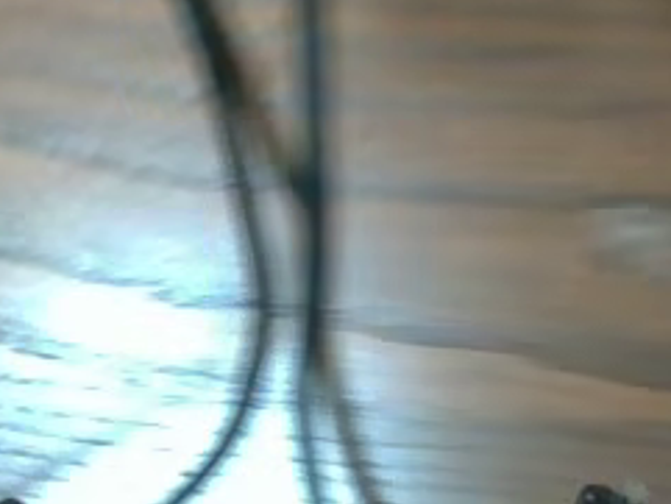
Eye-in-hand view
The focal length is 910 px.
Does point 218,226 fall at a range of less than 10 cm from the camera? Answer: no
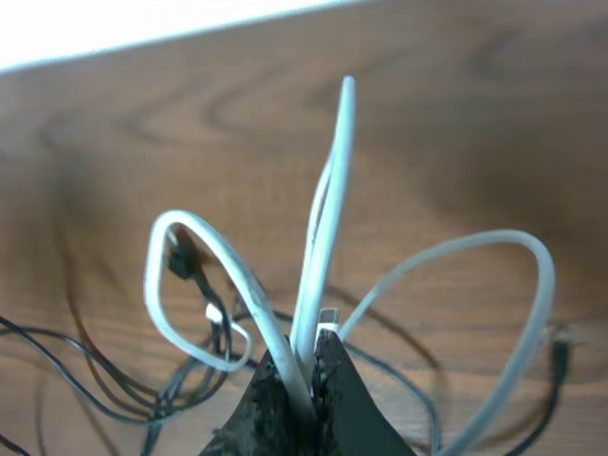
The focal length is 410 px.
Does point 179,295 fall at a range of less than 68 cm from the camera? Answer: yes
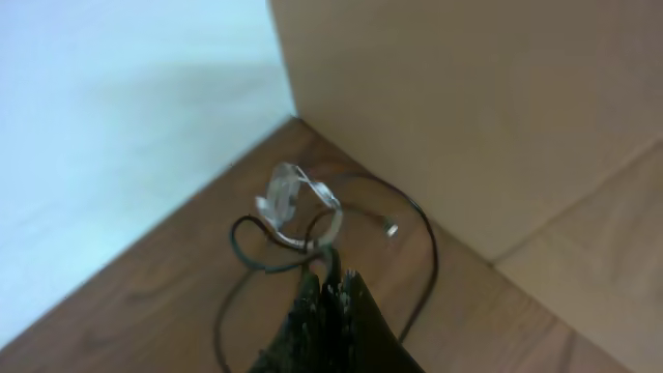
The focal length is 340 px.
Does point 41,305 fall at a range of less than 64 cm from the camera? Answer: yes
